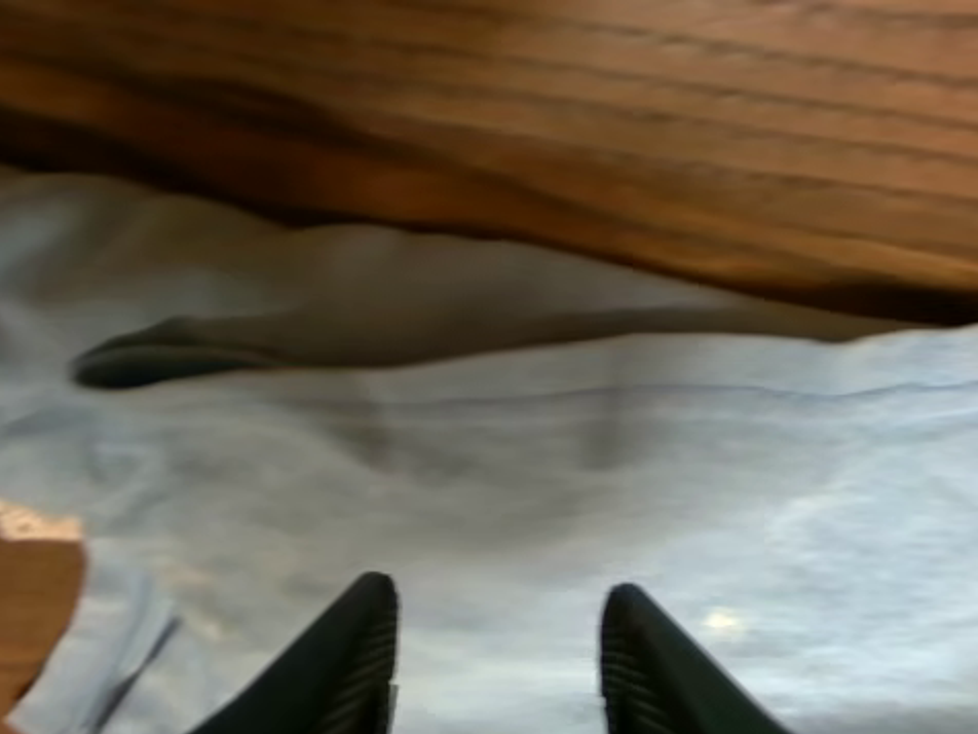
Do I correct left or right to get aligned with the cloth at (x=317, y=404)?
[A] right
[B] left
B
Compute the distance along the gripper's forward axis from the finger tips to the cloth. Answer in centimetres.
1.7 cm.
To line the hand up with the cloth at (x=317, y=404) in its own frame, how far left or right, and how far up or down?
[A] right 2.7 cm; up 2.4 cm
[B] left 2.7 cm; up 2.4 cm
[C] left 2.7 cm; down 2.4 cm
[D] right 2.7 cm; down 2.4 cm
B
